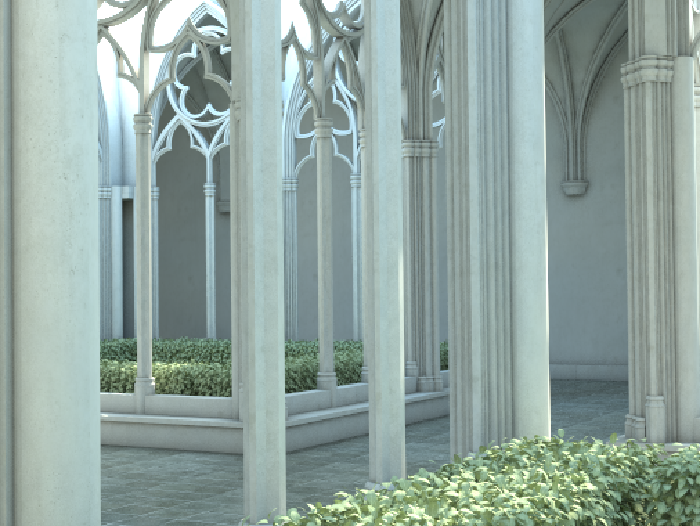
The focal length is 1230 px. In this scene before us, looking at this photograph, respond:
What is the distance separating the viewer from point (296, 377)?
51.6ft

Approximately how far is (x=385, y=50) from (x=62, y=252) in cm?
321

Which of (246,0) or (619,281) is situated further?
(619,281)

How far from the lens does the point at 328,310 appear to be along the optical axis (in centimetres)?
1574

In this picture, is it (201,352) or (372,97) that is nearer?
(372,97)

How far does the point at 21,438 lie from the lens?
3.79 metres

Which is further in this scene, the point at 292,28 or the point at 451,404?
the point at 292,28

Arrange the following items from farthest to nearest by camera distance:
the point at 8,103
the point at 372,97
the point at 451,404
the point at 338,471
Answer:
1. the point at 338,471
2. the point at 451,404
3. the point at 372,97
4. the point at 8,103

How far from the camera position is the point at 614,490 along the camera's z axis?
650 centimetres

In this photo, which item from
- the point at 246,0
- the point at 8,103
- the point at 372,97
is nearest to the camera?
the point at 8,103

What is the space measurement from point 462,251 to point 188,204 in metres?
22.5

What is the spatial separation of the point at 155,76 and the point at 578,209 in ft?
30.1

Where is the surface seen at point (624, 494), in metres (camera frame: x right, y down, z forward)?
(1.46, 1.24, 6.66)

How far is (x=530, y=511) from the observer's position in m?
5.37

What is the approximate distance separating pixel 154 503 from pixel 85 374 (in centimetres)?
707

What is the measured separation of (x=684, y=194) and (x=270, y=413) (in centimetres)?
761

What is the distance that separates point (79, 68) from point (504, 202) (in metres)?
4.47

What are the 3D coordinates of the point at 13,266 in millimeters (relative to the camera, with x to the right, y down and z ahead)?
(-1066, 11, 3827)

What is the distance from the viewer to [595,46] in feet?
81.2

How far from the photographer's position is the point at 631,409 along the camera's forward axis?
12298 millimetres

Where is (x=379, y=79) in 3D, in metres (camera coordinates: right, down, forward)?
(0.16, -0.98, 6.59)

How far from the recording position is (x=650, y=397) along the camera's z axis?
39.0 ft

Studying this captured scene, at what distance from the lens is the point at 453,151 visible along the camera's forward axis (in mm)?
8220
